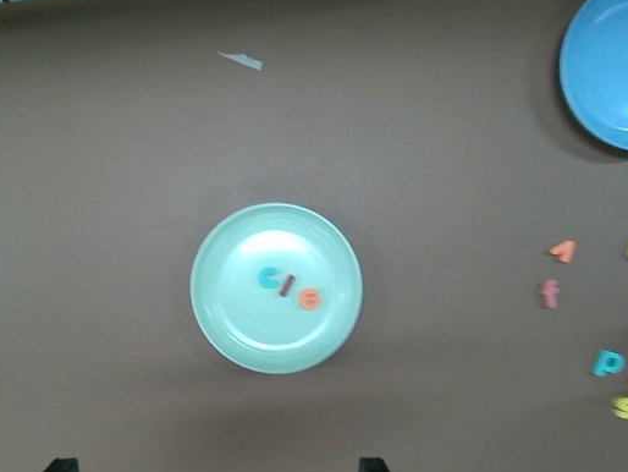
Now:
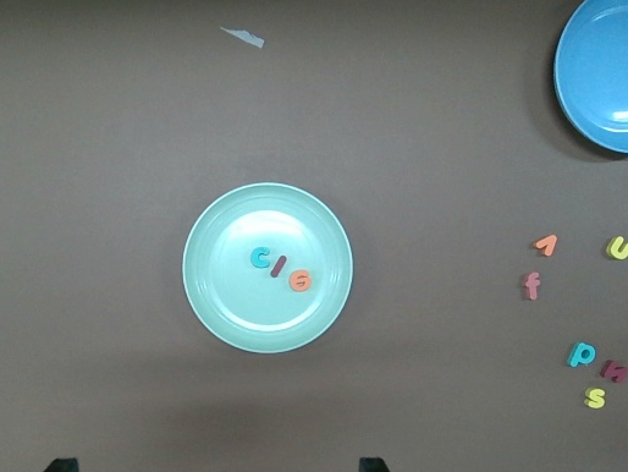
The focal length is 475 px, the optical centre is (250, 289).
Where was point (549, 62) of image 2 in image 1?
[554, 65]
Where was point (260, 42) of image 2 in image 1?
[259, 64]
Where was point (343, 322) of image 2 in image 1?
[355, 338]
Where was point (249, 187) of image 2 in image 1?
[255, 208]
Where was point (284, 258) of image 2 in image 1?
[292, 277]
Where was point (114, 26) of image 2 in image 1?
[115, 58]
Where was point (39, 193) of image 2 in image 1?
[50, 224]
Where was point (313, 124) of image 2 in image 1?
[315, 141]
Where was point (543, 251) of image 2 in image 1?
[560, 257]
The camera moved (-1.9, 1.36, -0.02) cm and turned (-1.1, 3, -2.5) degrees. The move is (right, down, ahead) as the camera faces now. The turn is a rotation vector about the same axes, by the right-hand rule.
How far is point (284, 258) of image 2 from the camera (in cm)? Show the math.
Match in image 1: (292, 277)
Lens distortion: small
With the camera's turn undone = (292, 277) rotated by (1.1, -3, 2.5) degrees = (268, 269)
Disparity in x = 268 − 284 = -16 px
Pixels from centre = 268 − 250 = 18 px
Depth = (focal length × move right − pixels from centre × move ahead) ÷ disparity = (475 × (-1.9) − 18 × (-0.02)) ÷ (-16) = (-902.5 − (-0.36)) ÷ (-16) = -902.14 ÷ (-16) = 56.4 cm
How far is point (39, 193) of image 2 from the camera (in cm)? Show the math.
Match in image 1: (50, 224)
Lens distortion: small
With the camera's turn undone = (50, 224) rotated by (1.1, -3, 2.5) degrees = (23, 204)
Disparity in x = 23 − 39 = -16 px
Pixels from centre = 23 − 250 = -227 px
Depth = (focal length × move right − pixels from centre × move ahead) ÷ disparity = (475 × (-1.9) − (-227) × (-0.02)) ÷ (-16) = (-902.5 − 4.54) ÷ (-16) = -907.04 ÷ (-16) = 56.7 cm
